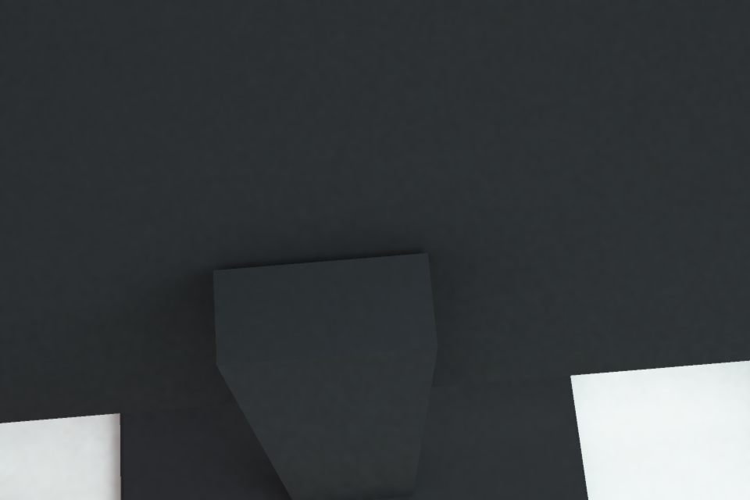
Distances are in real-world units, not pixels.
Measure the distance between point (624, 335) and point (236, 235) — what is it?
0.566ft

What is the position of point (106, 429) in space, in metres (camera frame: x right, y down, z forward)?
(-0.131, 0.088, 0.560)

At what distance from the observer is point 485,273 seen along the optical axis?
31.8 cm

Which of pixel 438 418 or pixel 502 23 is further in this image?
pixel 438 418

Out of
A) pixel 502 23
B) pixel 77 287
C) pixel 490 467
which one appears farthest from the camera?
pixel 490 467

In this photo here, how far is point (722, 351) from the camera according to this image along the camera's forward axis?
43.0cm

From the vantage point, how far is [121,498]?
0.541m

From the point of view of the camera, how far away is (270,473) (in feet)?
1.780

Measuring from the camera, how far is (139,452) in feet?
1.793

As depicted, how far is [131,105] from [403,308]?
10.3 cm

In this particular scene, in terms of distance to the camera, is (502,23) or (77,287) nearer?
(502,23)

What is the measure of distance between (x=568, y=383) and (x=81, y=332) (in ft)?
0.939

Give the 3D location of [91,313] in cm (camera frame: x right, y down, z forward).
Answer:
(-8.0, 1.8, 32.2)

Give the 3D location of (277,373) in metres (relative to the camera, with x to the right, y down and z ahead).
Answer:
(-0.025, 0.032, 0.295)

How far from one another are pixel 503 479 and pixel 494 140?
13.15 inches

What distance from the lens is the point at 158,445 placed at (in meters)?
0.547

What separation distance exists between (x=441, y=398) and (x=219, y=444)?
0.109 m

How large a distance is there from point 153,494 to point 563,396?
20.1cm

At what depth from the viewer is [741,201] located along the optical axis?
0.921ft

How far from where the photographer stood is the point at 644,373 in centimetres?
56.8

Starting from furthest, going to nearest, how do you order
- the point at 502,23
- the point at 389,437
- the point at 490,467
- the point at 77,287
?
the point at 490,467 → the point at 389,437 → the point at 77,287 → the point at 502,23

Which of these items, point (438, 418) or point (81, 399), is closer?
point (81, 399)

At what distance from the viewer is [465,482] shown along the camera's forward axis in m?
0.540
